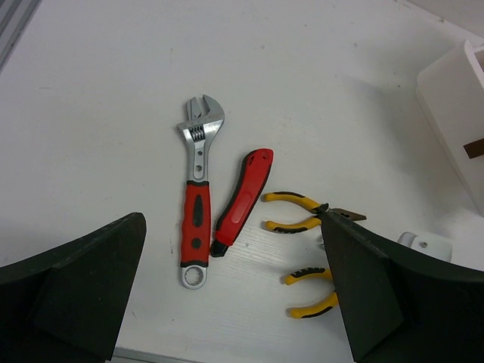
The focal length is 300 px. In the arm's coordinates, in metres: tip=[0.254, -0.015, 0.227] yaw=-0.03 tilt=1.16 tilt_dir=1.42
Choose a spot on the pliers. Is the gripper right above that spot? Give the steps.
Pliers: at (311, 206)
Spot straight below the gripper: (191, 245)
Gap right in the picture ≈ 0.164 m
Gap up in the picture ≈ 0.056 m
Picture right, in the arm's axes = (cos(yaw), sin(yaw)) = (cos(-0.03), sin(-0.03)) = (1.000, -0.030)
Picture up, in the arm's axes = (-sin(yaw), cos(yaw)) = (0.030, 1.000)
Move = gap right × picture right + gap up × picture up = 0.164 × (1.000, -0.030) + 0.056 × (0.030, 1.000) = (0.166, 0.051) m
Goal = tip + move = (0.254, -0.015) + (0.166, 0.051) = (0.420, 0.036) m
Length of the move = √(0.166² + 0.051²) = 0.174 m
Lined up (within 0.02 m)? 0.174 ≥ 0.02, so no
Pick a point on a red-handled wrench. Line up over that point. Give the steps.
Red-handled wrench: at (199, 130)
Spot straight below the gripper: (191, 245)
Gap right in the picture ≈ 0.003 m
Gap up in the picture ≈ 0.150 m
Picture right, in the arm's axes = (cos(yaw), sin(yaw)) = (cos(-0.03), sin(-0.03)) = (1.000, -0.030)
Picture up, in the arm's axes = (-sin(yaw), cos(yaw)) = (0.030, 1.000)
Move = gap right × picture right + gap up × picture up = 0.003 × (1.000, -0.030) + 0.150 × (0.030, 1.000) = (0.007, 0.150) m
Goal = tip + move = (0.254, -0.015) + (0.007, 0.150) = (0.261, 0.135) m
Length of the move = √(0.007² + 0.150²) = 0.150 m
Already lined up (within 0.02 m)? 0.150 ≥ 0.02, so no
